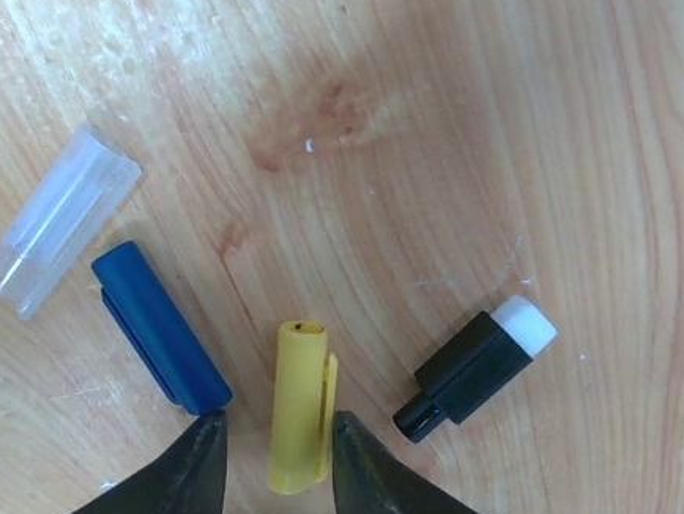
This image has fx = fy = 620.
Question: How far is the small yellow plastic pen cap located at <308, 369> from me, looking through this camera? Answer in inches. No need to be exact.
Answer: Approximately 6 inches.

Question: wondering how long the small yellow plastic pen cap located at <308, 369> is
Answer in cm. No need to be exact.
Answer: Looks like 4 centimetres.

